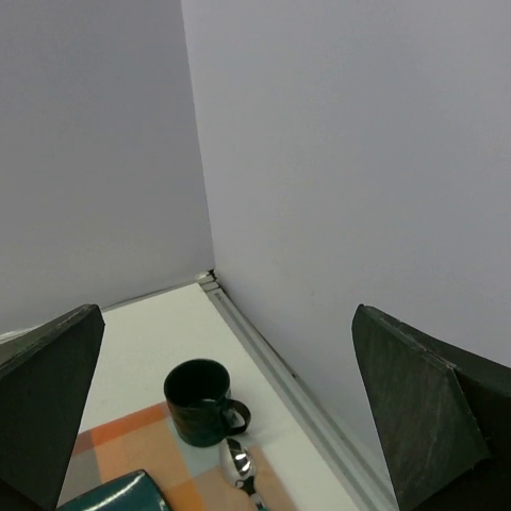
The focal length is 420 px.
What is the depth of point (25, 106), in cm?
67.3
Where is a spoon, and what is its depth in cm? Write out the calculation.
Position in the image: (238, 465)
Edges: (227, 479), (256, 471)
Apparent span = √((256 - 227)² + (479 - 471)²) = 30 px
True span ≈ 3.7 cm
Depth = focal length × true span / apparent span = 420 × 3.7 / 30 = 51.8 cm
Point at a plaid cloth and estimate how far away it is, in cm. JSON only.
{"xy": [138, 441], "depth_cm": 57.9}
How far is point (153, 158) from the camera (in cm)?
79.6
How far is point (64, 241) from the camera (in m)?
0.802
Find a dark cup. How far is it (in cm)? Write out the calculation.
Position in the image: (202, 409)
Edges: (188, 360), (221, 439)
Apparent span = √((221 - 188)² + (439 - 360)²) = 86 px
True span ≈ 11.2 cm
Depth = focal length × true span / apparent span = 420 × 11.2 / 86 = 54.7 cm
